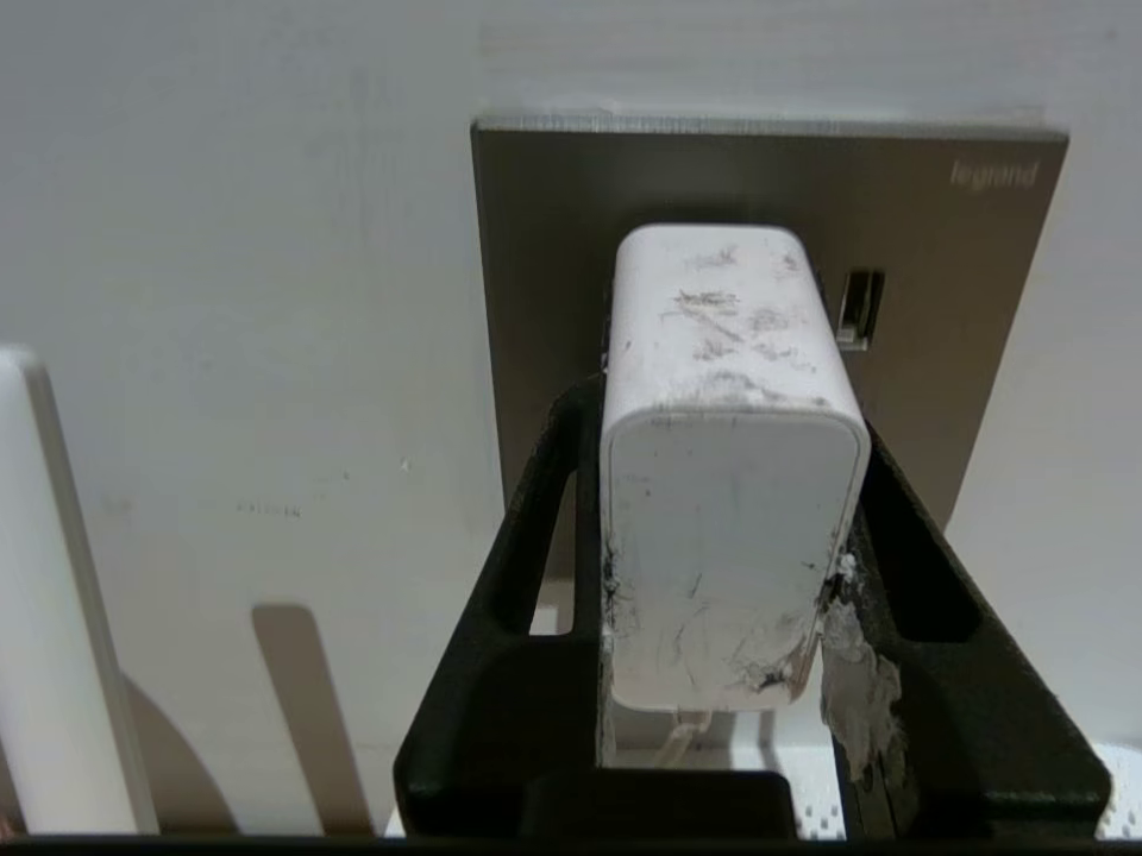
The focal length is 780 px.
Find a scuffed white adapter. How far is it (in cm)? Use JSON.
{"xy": [732, 474], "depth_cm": 9.1}
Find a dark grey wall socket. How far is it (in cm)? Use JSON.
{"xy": [943, 296], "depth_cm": 12.8}
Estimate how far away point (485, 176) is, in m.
0.115
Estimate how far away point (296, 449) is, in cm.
14.9
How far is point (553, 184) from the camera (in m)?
0.116
